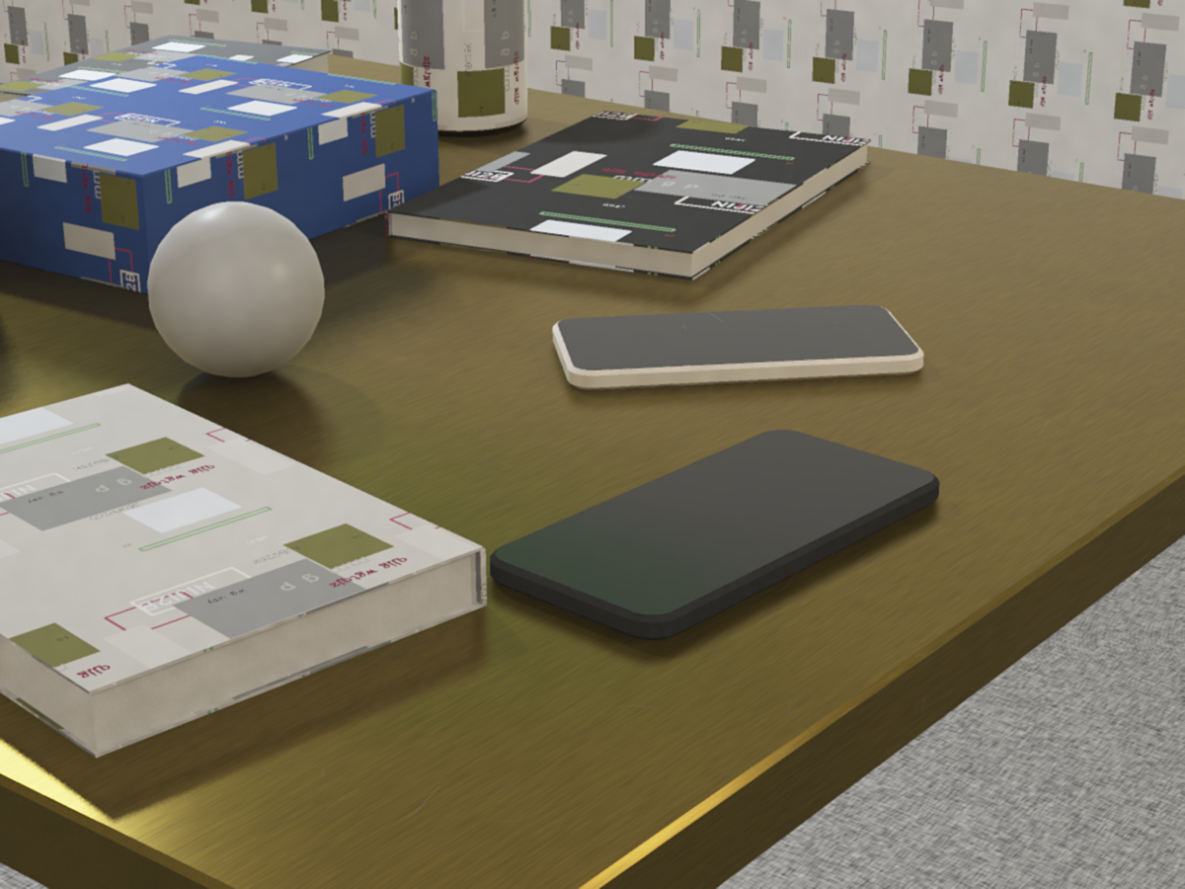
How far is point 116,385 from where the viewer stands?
883mm

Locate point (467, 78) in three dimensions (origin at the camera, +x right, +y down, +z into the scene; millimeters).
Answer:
(-71, -208, 1256)

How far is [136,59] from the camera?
4.431ft

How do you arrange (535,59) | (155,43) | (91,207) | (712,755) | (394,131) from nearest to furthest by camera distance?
(712,755) → (91,207) → (394,131) → (155,43) → (535,59)

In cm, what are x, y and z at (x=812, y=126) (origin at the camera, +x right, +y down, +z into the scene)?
(41.7, -60.3, 419.5)

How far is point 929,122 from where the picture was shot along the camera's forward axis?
13.323ft

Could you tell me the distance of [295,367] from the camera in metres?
0.902

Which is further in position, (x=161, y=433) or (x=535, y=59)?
(x=535, y=59)

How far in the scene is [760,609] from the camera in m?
0.690

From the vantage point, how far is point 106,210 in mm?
993

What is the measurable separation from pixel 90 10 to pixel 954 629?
4738mm

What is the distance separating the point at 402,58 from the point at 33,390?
1.505ft

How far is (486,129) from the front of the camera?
4.165 ft

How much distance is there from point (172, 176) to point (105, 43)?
4.318 metres

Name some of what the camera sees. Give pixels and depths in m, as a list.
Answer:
- book (633, 194): 1.103 m

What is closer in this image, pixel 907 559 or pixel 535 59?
pixel 907 559

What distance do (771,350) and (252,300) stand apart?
0.209m

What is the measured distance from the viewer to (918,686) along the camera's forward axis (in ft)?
2.178
